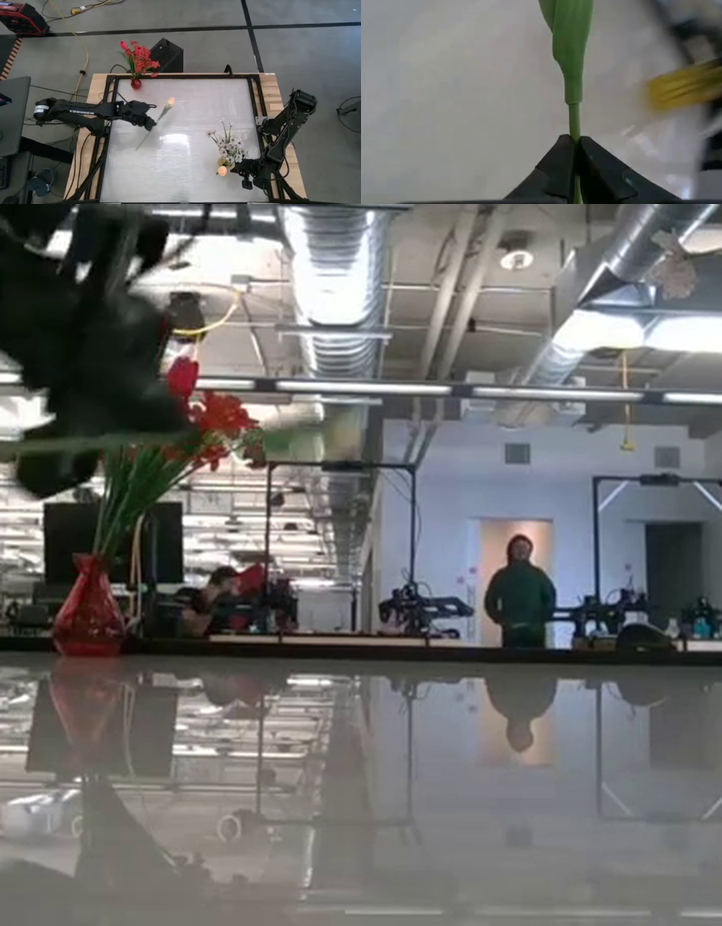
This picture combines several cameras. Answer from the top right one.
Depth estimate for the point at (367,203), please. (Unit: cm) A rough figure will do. 16
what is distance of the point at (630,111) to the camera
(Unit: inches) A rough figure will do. 14
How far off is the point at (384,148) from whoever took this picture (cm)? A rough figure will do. 17
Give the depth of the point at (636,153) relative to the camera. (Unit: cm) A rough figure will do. 34
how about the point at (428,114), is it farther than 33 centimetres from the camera No.
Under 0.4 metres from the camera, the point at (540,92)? Yes.
